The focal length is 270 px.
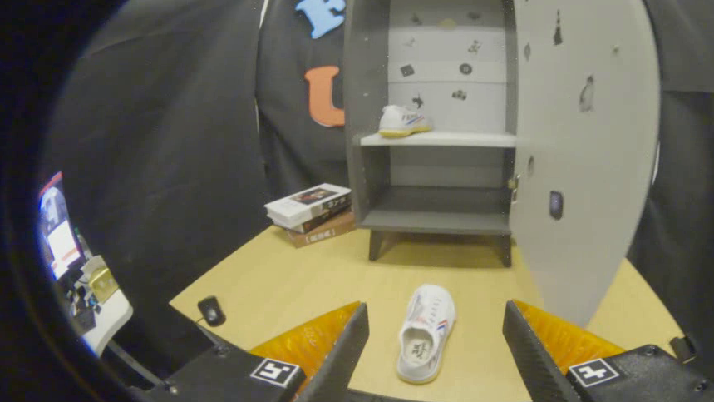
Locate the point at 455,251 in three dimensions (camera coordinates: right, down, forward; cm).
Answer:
(26.0, 16.0, 67.9)

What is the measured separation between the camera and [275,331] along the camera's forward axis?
458 millimetres

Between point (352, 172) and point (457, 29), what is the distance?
58.3 centimetres

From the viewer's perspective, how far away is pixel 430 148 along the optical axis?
76.2cm

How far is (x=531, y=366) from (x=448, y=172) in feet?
2.445

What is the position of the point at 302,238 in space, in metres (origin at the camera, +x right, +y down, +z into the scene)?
(-0.169, 0.127, 0.800)

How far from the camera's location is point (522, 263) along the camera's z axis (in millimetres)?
558

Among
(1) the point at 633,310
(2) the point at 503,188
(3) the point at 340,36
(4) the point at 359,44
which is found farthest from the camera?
(3) the point at 340,36

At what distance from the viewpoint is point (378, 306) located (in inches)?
20.20

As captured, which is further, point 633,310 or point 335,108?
point 335,108

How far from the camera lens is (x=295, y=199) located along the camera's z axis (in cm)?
88.2

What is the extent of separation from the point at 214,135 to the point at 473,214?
3.357 ft

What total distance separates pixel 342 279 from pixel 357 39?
644 mm

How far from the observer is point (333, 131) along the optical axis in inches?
42.20

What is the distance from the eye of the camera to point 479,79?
0.636m

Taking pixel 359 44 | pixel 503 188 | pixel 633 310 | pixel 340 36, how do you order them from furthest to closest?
pixel 340 36 > pixel 503 188 > pixel 359 44 > pixel 633 310

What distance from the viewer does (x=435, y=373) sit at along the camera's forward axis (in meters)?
0.309

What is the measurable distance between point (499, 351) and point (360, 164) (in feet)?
1.717

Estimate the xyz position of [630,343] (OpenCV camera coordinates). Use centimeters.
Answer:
(44.4, 30.5, 20.3)

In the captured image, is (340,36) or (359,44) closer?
(359,44)

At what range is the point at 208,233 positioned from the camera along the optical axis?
99.6 centimetres

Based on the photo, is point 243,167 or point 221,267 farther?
point 243,167

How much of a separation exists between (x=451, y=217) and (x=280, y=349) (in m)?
0.562
